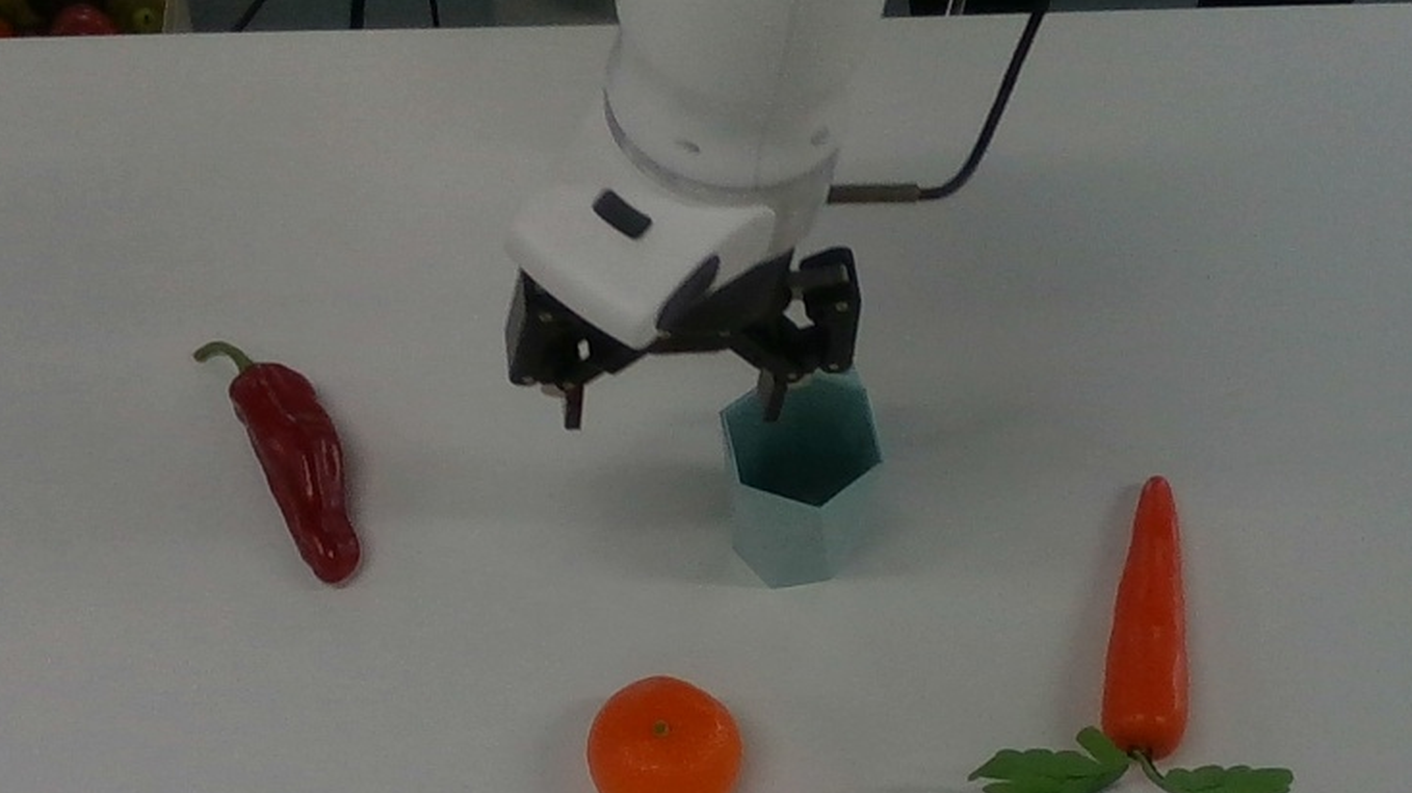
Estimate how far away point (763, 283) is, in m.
0.667
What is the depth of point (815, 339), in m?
0.769
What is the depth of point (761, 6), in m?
0.517
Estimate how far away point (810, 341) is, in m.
0.770
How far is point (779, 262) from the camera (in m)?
0.666
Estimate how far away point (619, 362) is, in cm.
73.7
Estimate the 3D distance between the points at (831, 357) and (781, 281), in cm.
8.2
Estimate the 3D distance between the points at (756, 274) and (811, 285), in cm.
6.8
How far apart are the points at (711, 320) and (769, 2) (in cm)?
17.6
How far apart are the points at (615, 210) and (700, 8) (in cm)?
9.4
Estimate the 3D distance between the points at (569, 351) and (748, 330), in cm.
8.2
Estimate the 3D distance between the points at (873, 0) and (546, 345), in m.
0.236
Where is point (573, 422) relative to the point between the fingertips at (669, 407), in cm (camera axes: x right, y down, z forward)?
-4.4, 1.0, -1.9
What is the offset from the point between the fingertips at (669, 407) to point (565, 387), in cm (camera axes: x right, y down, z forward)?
-4.4, -0.1, -5.2
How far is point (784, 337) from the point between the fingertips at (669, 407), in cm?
6.9
